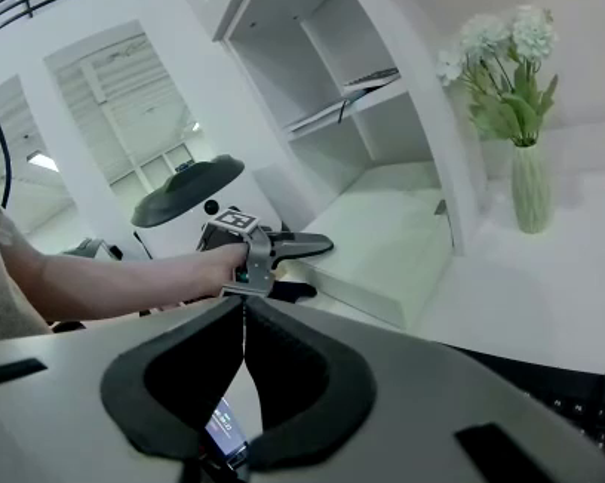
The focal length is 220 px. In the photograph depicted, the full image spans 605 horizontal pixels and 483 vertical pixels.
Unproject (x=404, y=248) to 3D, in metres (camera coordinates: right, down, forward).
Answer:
(0.139, 0.012, 0.314)

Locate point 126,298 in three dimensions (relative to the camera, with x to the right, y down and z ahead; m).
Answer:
(-0.209, 0.082, 0.226)

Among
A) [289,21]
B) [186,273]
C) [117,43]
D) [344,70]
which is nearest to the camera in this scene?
[186,273]

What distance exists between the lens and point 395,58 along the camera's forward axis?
195 millimetres

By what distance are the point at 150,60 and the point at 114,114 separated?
0.97 meters

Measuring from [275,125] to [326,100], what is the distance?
16.5 centimetres

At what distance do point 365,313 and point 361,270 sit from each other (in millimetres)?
62

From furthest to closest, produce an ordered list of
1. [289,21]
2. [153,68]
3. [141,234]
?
[153,68], [141,234], [289,21]

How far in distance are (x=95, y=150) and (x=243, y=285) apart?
4115mm

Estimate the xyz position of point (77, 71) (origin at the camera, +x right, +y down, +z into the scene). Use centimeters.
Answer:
(-200.3, -149.2, 99.4)

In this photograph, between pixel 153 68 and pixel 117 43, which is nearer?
pixel 117 43

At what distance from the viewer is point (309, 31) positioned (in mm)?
403

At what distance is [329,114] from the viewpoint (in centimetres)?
30.8

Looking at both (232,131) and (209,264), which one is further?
(232,131)

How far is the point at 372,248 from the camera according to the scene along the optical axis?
1.120ft

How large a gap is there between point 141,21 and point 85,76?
2.960ft

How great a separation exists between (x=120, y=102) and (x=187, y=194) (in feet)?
9.12

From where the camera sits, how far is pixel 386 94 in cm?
24.4

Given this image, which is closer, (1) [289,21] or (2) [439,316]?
(2) [439,316]

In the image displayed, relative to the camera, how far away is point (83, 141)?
90.5cm

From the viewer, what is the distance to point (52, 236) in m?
2.66

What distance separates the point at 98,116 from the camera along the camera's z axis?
6.007ft

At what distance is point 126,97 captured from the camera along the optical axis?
6.174 ft
